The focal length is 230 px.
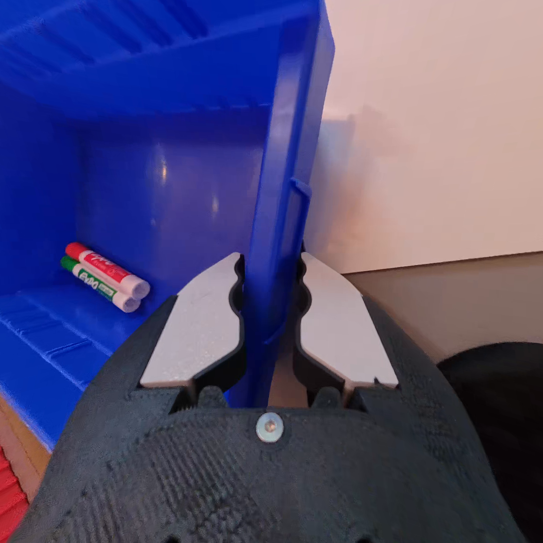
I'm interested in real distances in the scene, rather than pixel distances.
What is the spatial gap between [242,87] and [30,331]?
232 millimetres

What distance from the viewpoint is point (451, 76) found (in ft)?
0.357

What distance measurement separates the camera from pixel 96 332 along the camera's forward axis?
0.611ft

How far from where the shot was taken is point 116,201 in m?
0.220

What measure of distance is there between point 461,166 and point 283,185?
0.296 feet

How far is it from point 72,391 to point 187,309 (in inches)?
4.45

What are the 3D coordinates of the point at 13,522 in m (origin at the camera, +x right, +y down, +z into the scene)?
(-0.378, 0.368, 0.334)

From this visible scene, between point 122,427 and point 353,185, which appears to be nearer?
point 122,427

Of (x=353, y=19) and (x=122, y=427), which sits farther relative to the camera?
(x=353, y=19)

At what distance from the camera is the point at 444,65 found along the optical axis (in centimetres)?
10.9

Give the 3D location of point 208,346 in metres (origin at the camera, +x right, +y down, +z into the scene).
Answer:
(-0.020, 0.024, 0.072)

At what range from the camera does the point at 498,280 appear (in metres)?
0.109

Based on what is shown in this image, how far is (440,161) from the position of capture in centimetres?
11.4

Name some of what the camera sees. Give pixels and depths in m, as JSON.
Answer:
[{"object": "marker bin", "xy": [282, 176], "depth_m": 0.094}]

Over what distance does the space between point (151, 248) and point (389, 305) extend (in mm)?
197

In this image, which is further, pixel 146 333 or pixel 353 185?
pixel 353 185

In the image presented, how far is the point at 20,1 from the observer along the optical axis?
0.107 m

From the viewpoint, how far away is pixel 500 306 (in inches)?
4.31
